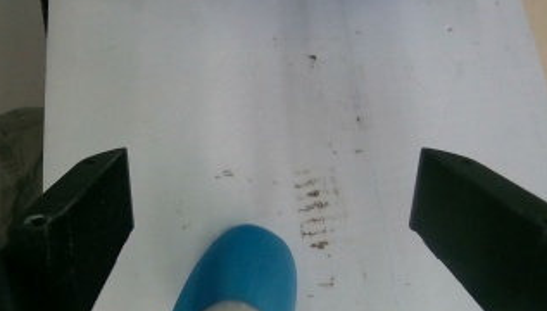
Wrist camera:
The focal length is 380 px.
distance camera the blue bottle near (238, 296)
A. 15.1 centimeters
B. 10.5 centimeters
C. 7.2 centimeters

A

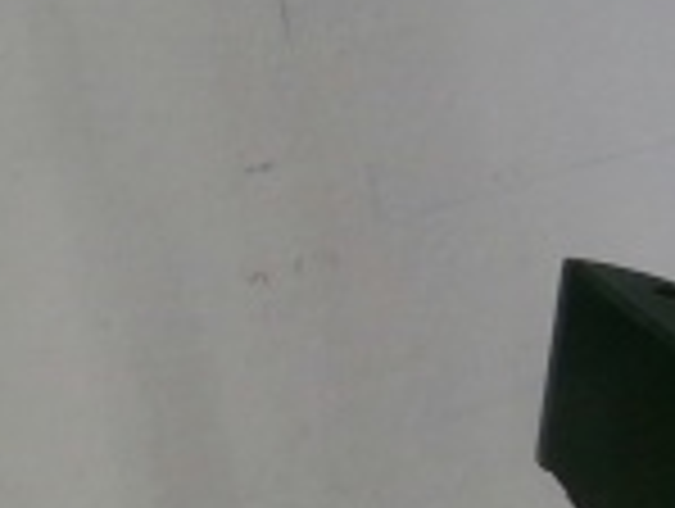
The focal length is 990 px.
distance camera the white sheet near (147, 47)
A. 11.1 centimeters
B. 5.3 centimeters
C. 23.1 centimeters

C

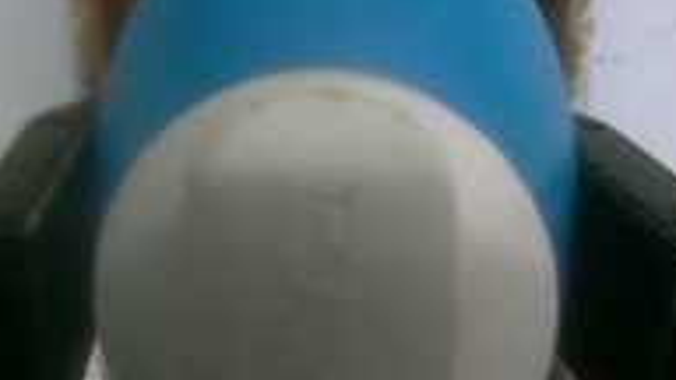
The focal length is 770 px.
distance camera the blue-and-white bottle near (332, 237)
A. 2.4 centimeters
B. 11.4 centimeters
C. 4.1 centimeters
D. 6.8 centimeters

D

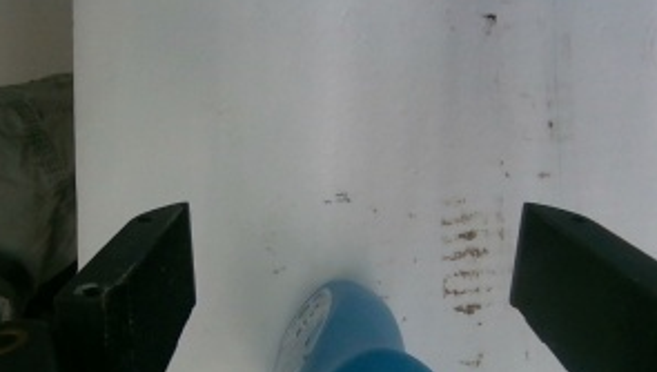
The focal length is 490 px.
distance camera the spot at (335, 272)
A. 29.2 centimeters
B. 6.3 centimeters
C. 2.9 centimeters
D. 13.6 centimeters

A

